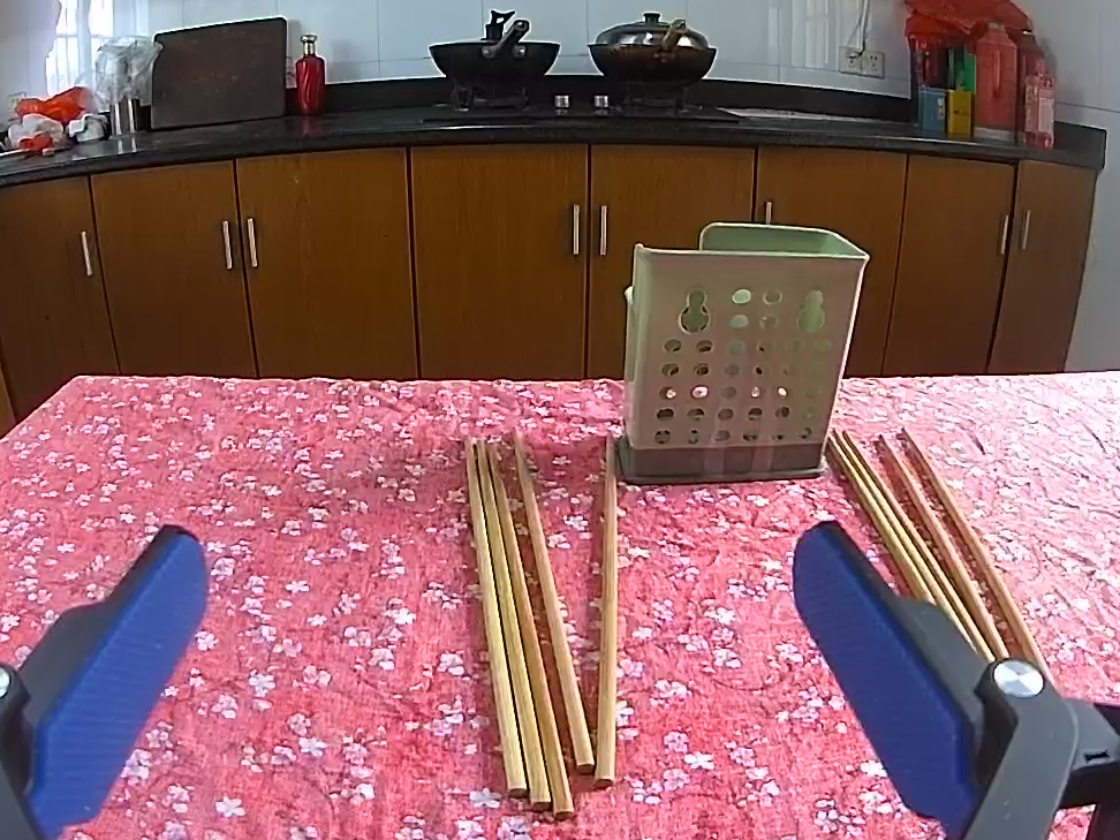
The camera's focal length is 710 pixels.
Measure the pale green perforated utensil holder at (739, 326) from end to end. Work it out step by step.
Actual span ≈ 15.3 cm
Opposite edges: (735, 478), (750, 225)
Span in the image = √((750 - 735)² + (478 - 225)²) = 253 px
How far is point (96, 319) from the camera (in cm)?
151.3
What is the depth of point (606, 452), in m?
0.442
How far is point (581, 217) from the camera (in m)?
1.484
